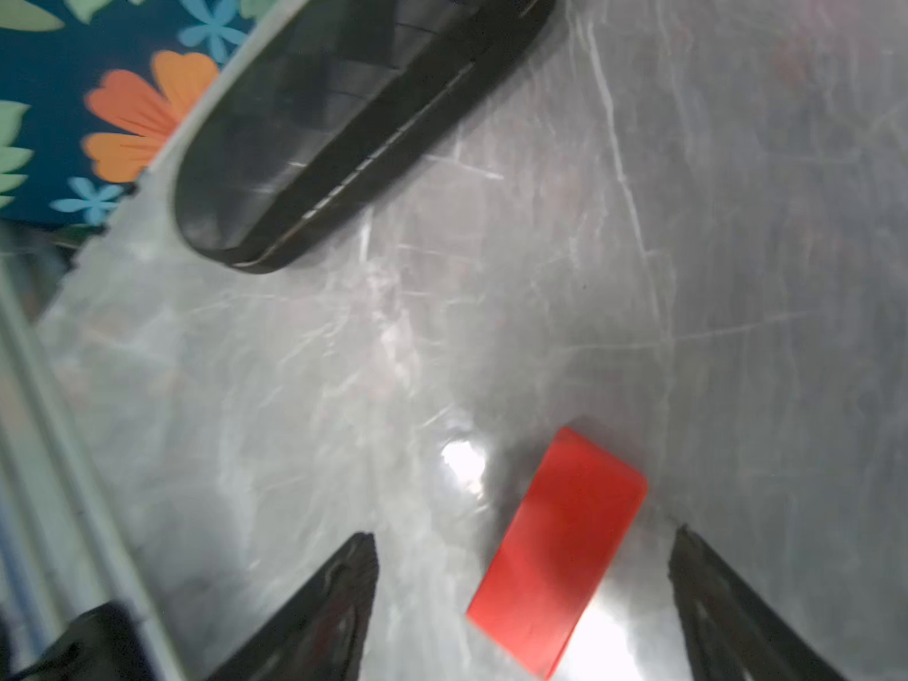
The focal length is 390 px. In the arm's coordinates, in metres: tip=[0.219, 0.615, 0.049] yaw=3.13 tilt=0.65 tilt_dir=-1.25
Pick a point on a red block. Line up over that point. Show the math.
Red block: pixel (577, 511)
Spot straight below the gripper: (522, 534)
Offset right in the picture ≈ 0.016 m
Offset up in the picture ≈ 0.007 m
Picture right, in the arm's axes = (cos(yaw), sin(yaw)) = (cos(3.13), sin(3.13)) = (-1.000, 0.012)
Picture up, in the arm's axes = (-sin(yaw), cos(yaw)) = (-0.012, -1.000)
Move = offset right · picture right + offset up · picture up = 0.016 · (-1.000, 0.012) + 0.007 · (-0.012, -1.000) = (-0.016, -0.007) m
Goal = tip + move = (0.219, 0.615) + (-0.016, -0.007) = (0.203, 0.608) m
Distance to move = √((-0.016)² + (-0.007)²) = 0.017 m
Lined up to begin with (within 0.02 m)? 0.017 < 0.02, so yes
